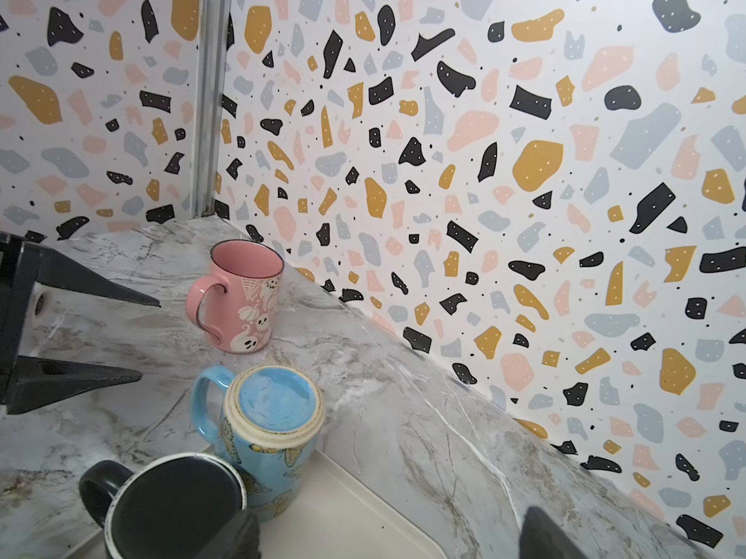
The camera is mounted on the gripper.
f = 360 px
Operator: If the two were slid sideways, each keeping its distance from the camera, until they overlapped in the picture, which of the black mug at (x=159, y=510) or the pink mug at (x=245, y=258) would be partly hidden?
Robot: the pink mug
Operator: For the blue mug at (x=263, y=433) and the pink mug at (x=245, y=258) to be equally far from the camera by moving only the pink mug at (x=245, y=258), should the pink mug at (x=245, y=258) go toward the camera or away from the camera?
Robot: toward the camera
